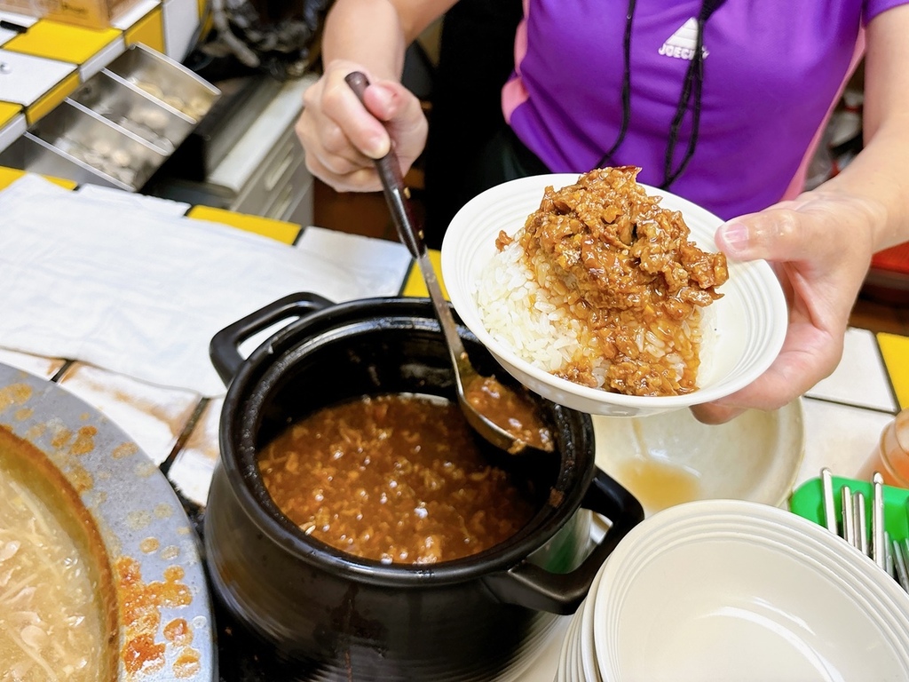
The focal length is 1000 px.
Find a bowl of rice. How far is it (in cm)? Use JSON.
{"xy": [610, 295], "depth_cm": 42.0}
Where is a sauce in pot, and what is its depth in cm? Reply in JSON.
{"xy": [391, 481], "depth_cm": 46.6}
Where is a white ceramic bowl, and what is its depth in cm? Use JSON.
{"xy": [725, 318], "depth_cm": 44.4}
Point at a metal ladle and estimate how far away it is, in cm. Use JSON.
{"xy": [441, 303], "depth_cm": 46.1}
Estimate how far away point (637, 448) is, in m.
0.530
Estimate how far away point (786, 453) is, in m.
0.500
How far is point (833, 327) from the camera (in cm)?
48.5
